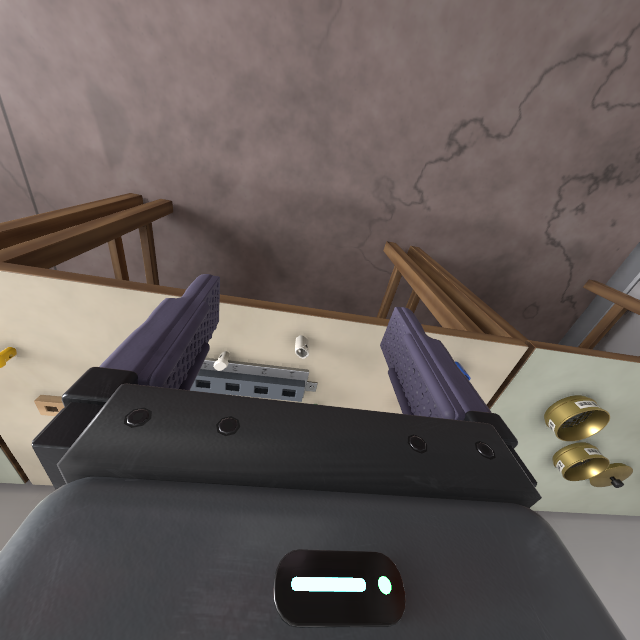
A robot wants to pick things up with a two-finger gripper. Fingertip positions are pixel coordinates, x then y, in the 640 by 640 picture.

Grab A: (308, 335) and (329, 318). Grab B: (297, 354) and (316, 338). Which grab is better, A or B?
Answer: B

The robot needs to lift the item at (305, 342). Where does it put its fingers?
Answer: [[293, 337], [311, 348]]

